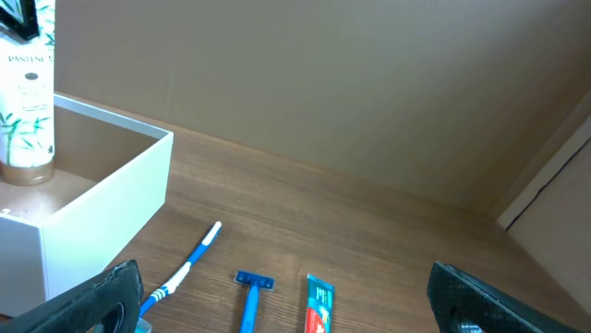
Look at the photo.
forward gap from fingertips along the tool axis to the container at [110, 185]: 14 cm
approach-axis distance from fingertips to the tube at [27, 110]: 24 cm
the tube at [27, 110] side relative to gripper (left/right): left
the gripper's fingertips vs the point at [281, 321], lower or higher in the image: higher
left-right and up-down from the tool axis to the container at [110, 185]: left 15 cm and down 4 cm
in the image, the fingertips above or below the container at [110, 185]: below
